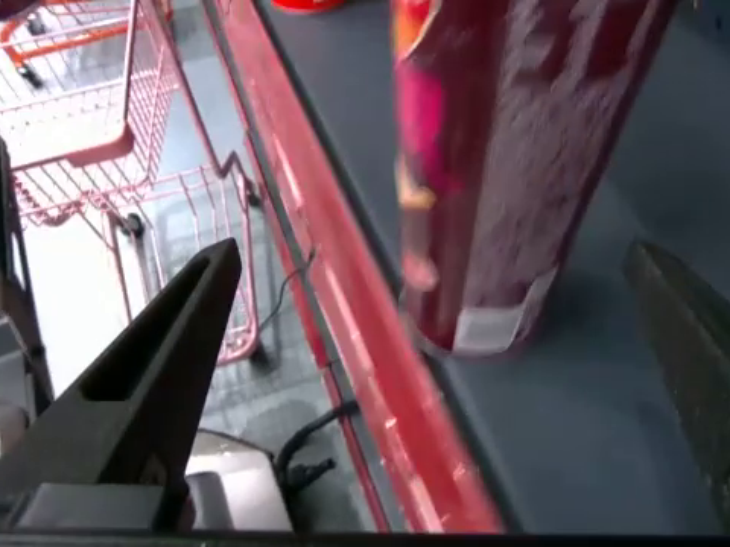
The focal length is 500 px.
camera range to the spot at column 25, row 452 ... 71 millimeters
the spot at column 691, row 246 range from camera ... 240 millimeters
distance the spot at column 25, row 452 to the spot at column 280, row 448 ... 1126 millimeters
